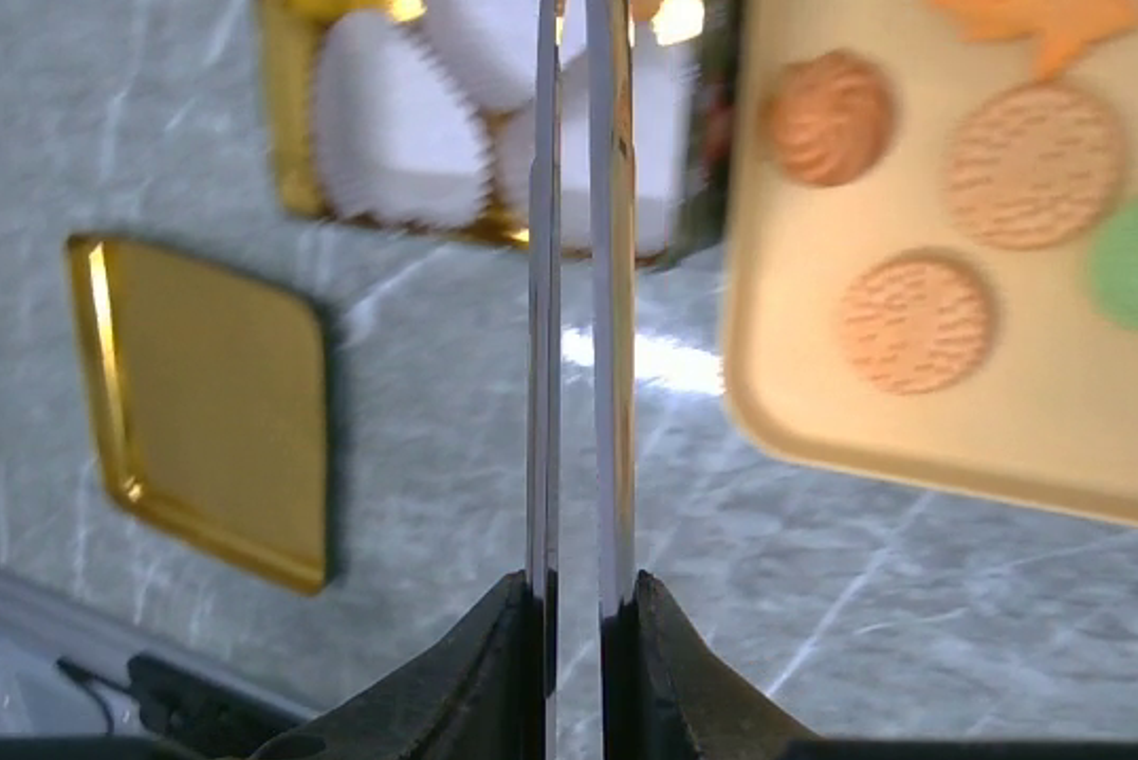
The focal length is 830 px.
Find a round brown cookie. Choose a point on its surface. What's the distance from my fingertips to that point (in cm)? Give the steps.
Where the fingertips would meet: pixel (583, 594), depth ~ 14.9 cm
Round brown cookie: pixel (1035, 161), depth ~ 25.1 cm
Ahead = object depth - fingertip depth = 25.1 - 14.9 = 10.2 cm
Right of the fingertips ~ 13.4 cm
Down from the fingertips ~ -11.9 cm
Total distance = sqrt(ahead**2 + right**2 + down**2) = sqrt(10.2**2 + 13.4**2 + (-11.9)**2) = 20.6 cm
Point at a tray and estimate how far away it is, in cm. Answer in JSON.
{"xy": [204, 358], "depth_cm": 45.0}
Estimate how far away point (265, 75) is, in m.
0.31
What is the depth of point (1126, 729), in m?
0.32
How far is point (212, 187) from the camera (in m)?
0.40
